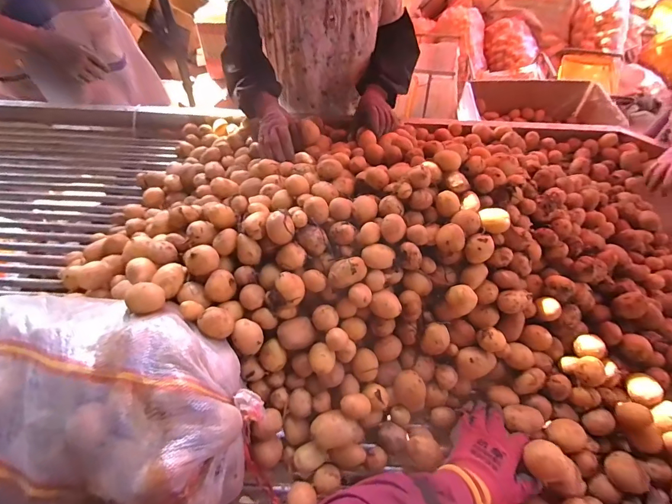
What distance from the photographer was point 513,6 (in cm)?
200.6

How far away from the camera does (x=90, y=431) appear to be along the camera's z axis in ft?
1.382

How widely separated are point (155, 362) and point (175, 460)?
11.8 centimetres

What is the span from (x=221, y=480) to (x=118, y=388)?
169 mm

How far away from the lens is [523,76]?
1.404 metres

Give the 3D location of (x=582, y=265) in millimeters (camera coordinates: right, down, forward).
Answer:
(422, 23, 630)

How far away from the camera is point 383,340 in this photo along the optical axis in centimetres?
61.1

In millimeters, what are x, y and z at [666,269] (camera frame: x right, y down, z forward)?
(667, 35, 743)

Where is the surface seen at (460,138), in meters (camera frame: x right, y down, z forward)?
(0.315, -0.288, 0.941)

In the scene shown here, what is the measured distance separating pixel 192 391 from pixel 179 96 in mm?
1837

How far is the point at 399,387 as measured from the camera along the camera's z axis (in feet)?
1.905

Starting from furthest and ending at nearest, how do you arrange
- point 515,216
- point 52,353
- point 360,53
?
point 360,53 → point 515,216 → point 52,353

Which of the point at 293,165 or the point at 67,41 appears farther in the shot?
the point at 67,41

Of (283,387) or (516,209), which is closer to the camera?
(283,387)

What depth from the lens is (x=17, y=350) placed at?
48.6 centimetres

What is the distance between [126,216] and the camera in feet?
2.710

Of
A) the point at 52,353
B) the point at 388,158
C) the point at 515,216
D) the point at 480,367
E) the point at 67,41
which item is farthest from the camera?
the point at 67,41

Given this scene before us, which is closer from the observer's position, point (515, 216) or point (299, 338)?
point (299, 338)

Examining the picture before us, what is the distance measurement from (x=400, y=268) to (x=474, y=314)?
151mm

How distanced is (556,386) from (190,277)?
2.009 feet

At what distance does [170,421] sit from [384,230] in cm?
39.3

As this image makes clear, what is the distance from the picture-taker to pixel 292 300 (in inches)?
22.00

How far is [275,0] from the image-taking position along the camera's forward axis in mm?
876
